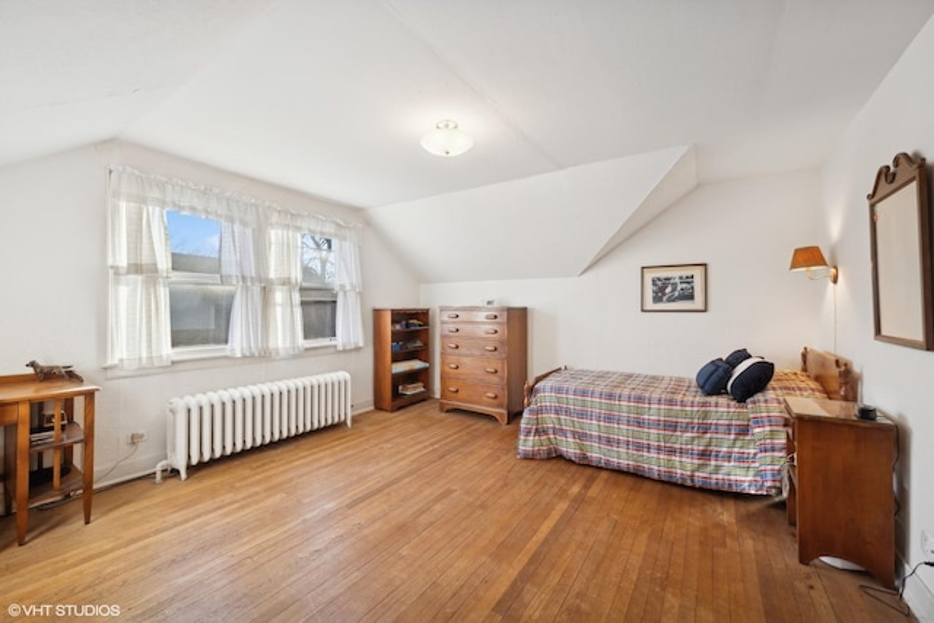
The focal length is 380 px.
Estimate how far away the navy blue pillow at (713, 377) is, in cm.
284.4
